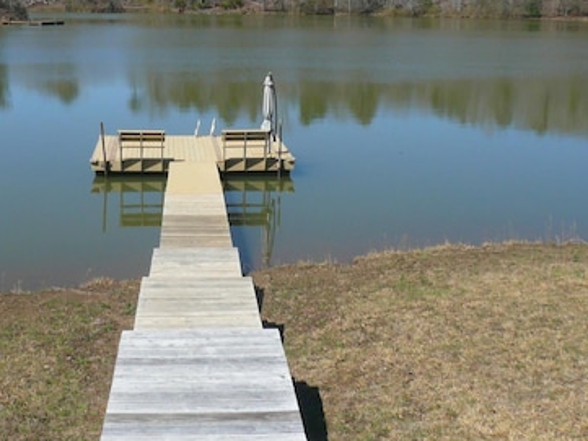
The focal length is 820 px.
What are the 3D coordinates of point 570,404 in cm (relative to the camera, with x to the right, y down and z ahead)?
(202, 135, 630)

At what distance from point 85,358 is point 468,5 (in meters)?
78.7

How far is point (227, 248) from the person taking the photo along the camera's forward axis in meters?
11.0

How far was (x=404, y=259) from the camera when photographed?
36.6 feet

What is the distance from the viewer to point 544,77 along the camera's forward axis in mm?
32509

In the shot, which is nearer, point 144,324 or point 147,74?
point 144,324

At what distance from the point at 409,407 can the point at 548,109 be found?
20.8m

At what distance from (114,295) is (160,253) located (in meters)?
0.80

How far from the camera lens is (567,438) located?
574 centimetres

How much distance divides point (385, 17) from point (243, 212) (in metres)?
68.7

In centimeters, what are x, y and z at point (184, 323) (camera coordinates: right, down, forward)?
(-103, 96, 764)

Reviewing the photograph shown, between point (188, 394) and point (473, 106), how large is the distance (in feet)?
71.4

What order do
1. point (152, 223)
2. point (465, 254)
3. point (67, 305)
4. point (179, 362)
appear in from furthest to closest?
point (152, 223) → point (465, 254) → point (67, 305) → point (179, 362)

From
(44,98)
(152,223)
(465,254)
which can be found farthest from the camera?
(44,98)

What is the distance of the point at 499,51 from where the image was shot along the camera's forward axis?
42.9m

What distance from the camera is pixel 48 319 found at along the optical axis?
8715mm

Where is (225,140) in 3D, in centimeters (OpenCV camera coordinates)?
(-142, -166, 1680)

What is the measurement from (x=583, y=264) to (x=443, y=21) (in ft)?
215

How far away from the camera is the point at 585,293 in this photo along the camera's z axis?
351 inches

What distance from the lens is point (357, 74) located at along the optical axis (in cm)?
3271

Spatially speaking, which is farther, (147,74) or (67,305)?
(147,74)

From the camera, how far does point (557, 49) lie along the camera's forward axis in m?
44.5

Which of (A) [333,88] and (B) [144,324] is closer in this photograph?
(B) [144,324]
